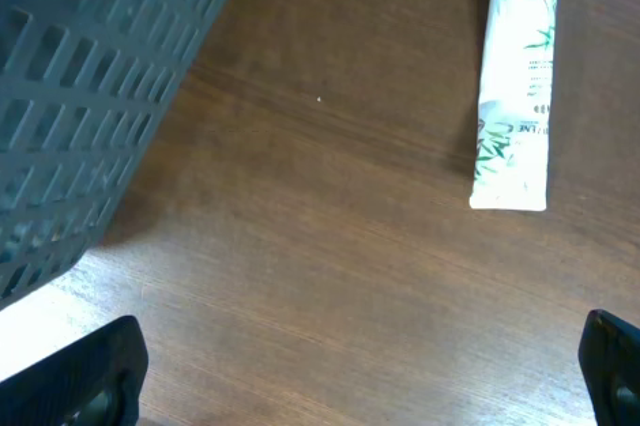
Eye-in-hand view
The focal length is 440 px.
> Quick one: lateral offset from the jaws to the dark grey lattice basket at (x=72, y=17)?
133 mm to the left.
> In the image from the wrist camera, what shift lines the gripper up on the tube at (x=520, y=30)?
115 mm to the right, then 29 mm up.
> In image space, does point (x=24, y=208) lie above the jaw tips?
Yes.
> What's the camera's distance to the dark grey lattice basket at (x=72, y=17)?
199 mm.
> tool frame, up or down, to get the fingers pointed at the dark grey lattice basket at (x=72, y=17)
Up.
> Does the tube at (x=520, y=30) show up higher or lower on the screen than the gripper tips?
Higher.
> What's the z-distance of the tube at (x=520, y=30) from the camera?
329 mm.
